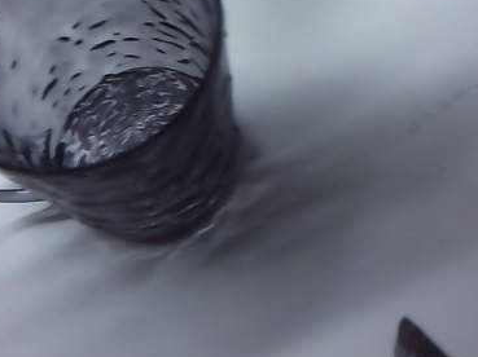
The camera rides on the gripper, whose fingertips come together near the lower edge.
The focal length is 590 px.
- Gripper needs to go left or right to reach the cup?
- Left
- How far is it, along the gripper's heading, from the fingertips to the cup?
- 140 millimetres
